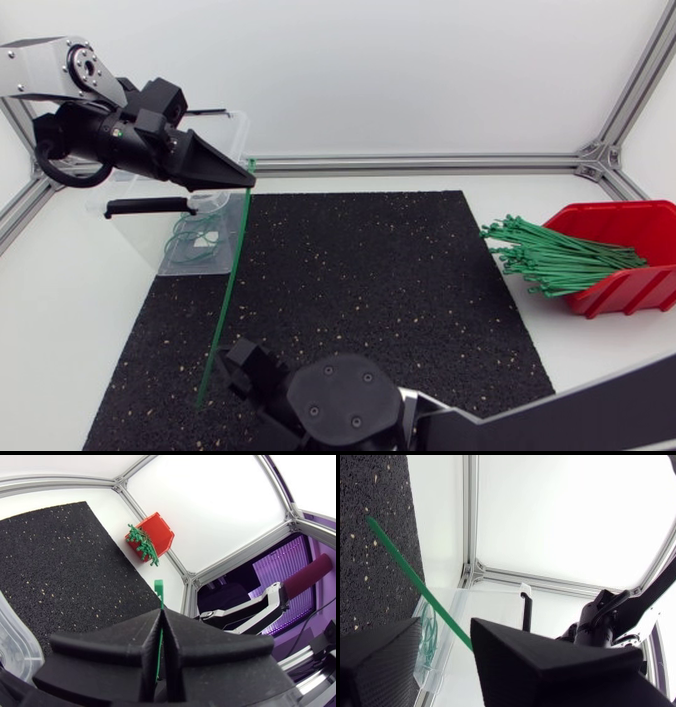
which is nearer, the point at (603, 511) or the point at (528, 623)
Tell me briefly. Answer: Looks like the point at (528, 623).
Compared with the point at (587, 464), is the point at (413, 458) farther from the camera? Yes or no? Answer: no
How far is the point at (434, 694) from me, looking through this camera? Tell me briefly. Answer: That's 0.540 meters.
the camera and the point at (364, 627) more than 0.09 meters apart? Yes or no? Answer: yes
